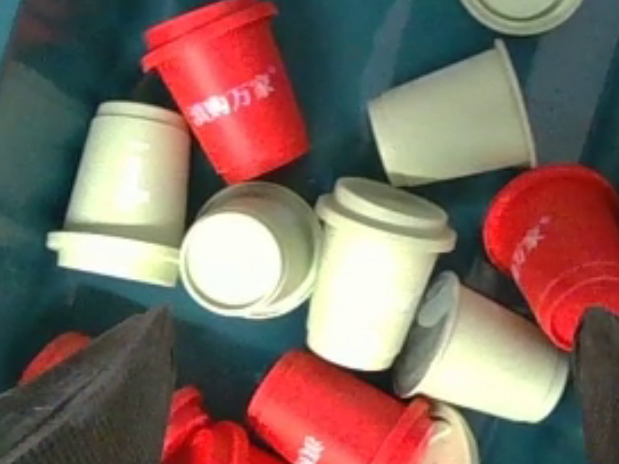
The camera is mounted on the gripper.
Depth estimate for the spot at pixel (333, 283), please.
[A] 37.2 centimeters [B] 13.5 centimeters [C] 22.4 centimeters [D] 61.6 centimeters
C

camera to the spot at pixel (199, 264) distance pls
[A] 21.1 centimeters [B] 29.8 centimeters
A

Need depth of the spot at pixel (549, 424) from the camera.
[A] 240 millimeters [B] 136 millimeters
A

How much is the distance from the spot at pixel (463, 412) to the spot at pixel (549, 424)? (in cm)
2.4 centimeters.

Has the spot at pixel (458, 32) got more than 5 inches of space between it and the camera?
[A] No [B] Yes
B

